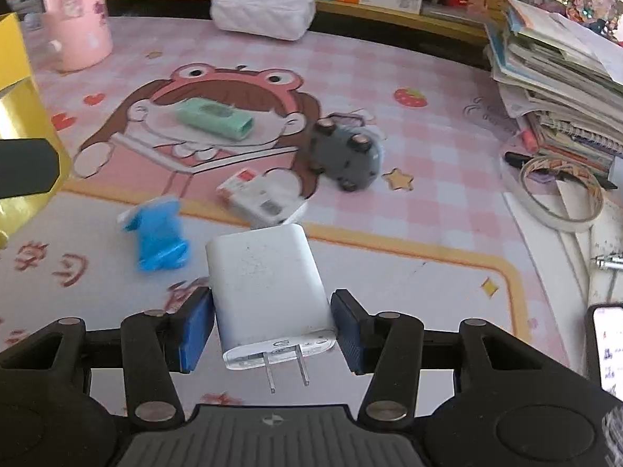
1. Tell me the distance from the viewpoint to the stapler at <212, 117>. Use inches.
I'd estimate 12.5 inches.
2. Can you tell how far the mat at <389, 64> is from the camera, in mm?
Roughly 442 millimeters from the viewpoint.
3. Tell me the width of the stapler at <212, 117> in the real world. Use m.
0.027 meters
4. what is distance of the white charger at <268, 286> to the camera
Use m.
0.125 meters from the camera.
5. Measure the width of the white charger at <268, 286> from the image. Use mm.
Best guess: 36 millimeters.
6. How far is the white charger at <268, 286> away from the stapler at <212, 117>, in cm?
22.2 centimeters or so.
